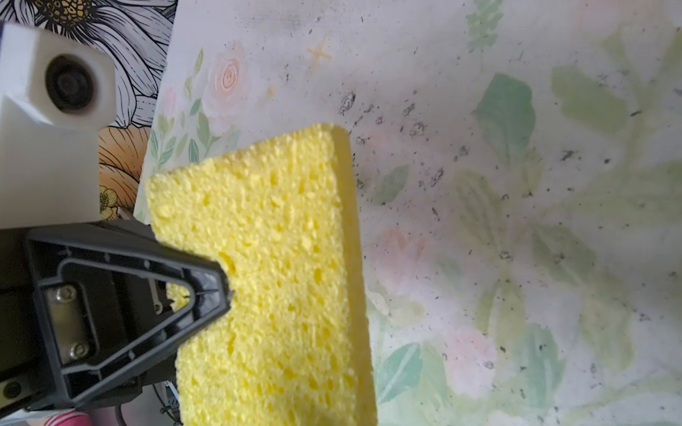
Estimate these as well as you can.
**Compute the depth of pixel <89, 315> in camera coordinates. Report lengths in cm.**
12.5

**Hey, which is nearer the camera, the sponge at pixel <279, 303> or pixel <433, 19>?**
sponge at pixel <279, 303>

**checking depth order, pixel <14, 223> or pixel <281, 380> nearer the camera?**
pixel <281, 380>

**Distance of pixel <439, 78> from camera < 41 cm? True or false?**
True

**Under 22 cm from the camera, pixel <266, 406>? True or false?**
True

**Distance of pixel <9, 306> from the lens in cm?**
11.6

